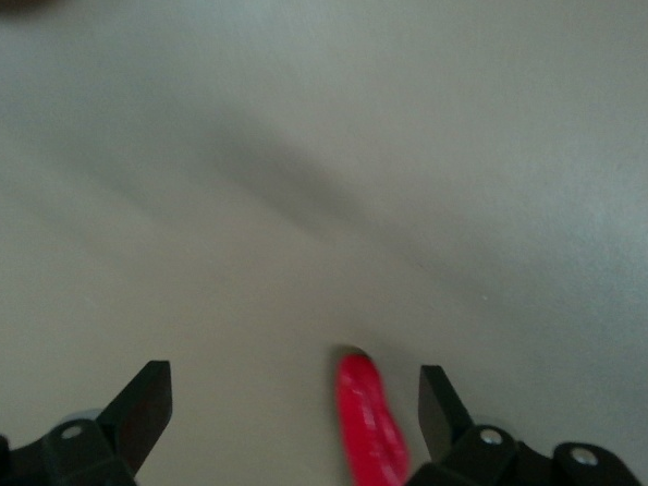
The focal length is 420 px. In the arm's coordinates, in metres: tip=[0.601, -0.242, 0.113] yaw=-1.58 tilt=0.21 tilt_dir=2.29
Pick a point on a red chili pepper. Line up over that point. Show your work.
Red chili pepper: at (376, 448)
Spot straight below the gripper: (334, 284)
Error right in the image ≈ 0.030 m
Error up in the image ≈ -0.099 m
Image right, in the arm's axes = (cos(yaw), sin(yaw)) = (cos(-1.58), sin(-1.58)) = (-0.009, -1.000)
Image up, in the arm's axes = (-sin(yaw), cos(yaw)) = (1.000, -0.009)
Move = error right · image right + error up · image up = 0.030 · (-0.009, -1.000) + (-0.099) · (1.000, -0.009) = (-0.099, -0.029) m
New position = tip + move = (0.601, -0.242) + (-0.099, -0.029) = (0.502, -0.271) m
Distance to move = √((-0.099)² + (-0.029)²) = 0.103 m
Lined up before the move (within 0.02 m)? 0.103 ≥ 0.02, so no
